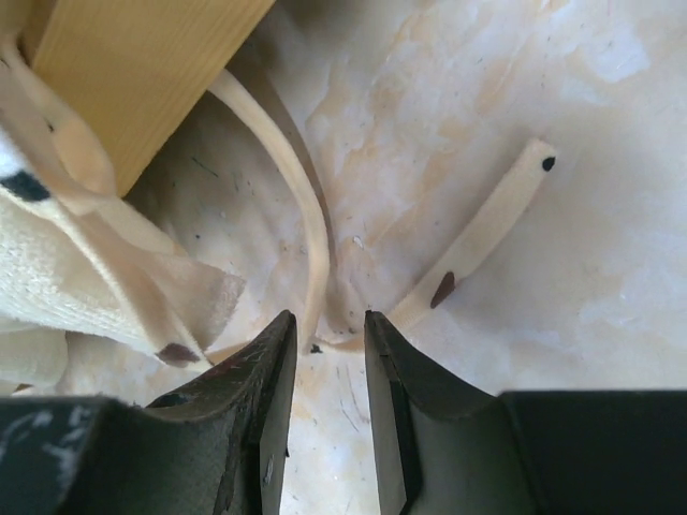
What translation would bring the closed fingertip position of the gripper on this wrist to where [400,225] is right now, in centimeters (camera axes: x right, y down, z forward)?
(2.6, -3.4, 1.5)

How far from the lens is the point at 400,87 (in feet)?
0.514

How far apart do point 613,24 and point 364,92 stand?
0.273ft

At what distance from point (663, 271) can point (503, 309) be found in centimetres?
4.7

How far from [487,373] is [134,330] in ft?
0.387

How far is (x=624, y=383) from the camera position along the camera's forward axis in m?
0.128

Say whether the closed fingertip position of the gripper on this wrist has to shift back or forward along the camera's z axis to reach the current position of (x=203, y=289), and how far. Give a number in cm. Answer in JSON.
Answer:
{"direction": "back", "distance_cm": 2.7}

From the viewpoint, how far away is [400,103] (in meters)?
0.158

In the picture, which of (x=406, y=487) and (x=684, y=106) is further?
(x=684, y=106)

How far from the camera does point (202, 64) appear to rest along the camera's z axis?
0.132 metres

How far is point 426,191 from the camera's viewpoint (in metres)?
0.157

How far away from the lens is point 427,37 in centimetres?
14.8

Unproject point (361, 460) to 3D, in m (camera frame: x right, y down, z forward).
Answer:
(0.008, 0.092, 0.192)

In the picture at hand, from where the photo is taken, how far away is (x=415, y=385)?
0.082 m

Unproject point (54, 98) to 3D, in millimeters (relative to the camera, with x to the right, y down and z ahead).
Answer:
(-73, -41, 104)

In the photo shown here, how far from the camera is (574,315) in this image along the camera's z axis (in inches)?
5.26

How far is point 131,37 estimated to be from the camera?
0.364 ft

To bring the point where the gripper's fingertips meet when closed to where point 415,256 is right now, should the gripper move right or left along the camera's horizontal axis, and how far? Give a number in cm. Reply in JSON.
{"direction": "right", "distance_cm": 3.2}

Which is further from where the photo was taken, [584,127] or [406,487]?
[584,127]

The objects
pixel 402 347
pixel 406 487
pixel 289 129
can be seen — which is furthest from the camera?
pixel 289 129

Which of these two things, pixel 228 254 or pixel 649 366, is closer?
pixel 649 366

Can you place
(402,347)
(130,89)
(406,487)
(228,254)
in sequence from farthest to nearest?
(228,254), (130,89), (402,347), (406,487)

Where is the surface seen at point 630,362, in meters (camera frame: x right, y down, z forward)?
(0.087, 0.031, 0.127)

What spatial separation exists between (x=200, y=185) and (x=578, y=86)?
182 millimetres

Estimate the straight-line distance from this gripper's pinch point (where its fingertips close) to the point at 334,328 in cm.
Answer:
4.3

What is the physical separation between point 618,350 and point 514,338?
0.031m

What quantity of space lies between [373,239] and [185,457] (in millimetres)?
133
